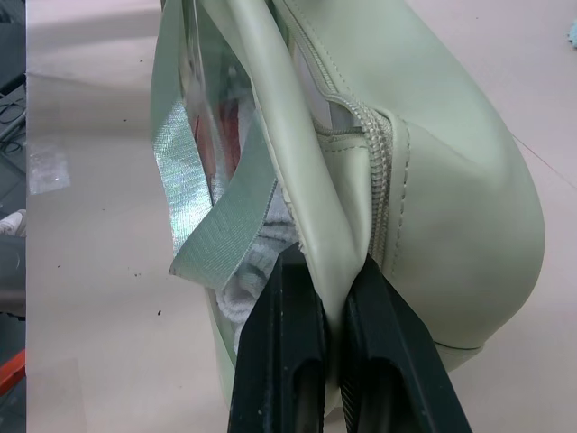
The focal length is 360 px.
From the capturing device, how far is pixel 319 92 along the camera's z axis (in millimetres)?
94

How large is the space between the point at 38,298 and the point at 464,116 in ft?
0.782

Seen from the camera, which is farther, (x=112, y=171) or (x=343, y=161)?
(x=112, y=171)

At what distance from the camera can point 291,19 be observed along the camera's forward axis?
0.354 ft

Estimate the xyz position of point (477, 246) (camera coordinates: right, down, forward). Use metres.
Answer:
(0.050, 0.008, 0.092)

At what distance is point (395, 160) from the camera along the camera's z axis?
79mm

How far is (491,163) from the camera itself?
0.091 meters

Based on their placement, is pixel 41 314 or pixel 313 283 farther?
pixel 41 314

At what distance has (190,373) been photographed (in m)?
0.186

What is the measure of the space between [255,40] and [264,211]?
0.051 metres

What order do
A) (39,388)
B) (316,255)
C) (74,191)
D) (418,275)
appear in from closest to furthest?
(316,255) → (418,275) → (39,388) → (74,191)

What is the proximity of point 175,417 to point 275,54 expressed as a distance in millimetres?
175

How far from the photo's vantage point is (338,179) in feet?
0.259

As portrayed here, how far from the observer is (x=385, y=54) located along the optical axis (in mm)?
106

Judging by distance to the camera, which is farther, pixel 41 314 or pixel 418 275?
pixel 41 314

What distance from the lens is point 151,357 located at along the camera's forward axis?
191 mm

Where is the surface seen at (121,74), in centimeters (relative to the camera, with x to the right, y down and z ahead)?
(-16.0, -13.8, 34.5)

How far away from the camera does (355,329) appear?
61 millimetres

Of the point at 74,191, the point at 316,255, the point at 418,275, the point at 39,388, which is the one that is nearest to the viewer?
the point at 316,255

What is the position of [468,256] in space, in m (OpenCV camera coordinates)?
(0.048, 0.011, 0.092)

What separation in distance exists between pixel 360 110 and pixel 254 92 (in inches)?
0.94

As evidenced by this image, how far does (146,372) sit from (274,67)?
0.175 metres

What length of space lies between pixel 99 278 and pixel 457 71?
216 mm
